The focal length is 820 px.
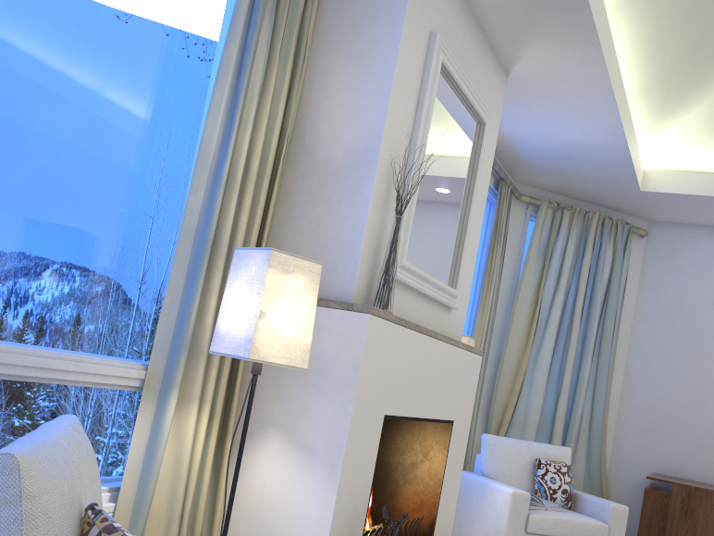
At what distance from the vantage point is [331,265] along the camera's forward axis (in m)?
2.84

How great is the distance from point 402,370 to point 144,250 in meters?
1.06

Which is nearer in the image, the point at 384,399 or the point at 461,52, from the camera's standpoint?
the point at 384,399

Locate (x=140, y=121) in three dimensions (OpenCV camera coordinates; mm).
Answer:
(-630, -423, 2421)

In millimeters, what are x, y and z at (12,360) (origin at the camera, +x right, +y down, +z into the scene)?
(-834, 224, 1980)

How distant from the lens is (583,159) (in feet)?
17.1

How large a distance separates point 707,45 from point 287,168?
2783 mm

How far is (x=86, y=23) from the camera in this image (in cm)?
220

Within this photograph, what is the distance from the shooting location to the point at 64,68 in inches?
84.4

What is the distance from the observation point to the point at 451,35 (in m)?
3.35

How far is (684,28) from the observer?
4259mm

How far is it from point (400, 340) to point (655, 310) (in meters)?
3.92

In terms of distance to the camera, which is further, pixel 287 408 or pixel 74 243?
pixel 287 408

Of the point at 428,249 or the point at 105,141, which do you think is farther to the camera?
the point at 428,249

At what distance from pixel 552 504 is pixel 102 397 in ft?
9.98

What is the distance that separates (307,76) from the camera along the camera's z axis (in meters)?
3.03

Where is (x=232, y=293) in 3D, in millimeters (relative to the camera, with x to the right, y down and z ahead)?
(-359, 75, 2368)

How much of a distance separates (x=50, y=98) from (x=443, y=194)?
1.77 metres

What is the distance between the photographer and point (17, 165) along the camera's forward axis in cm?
204

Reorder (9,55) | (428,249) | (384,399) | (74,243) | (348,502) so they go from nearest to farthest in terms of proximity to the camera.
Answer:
(9,55) → (74,243) → (348,502) → (384,399) → (428,249)

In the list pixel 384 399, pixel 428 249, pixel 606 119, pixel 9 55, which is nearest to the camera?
pixel 9 55

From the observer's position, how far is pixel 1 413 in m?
1.98

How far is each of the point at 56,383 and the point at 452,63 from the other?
2.00 m
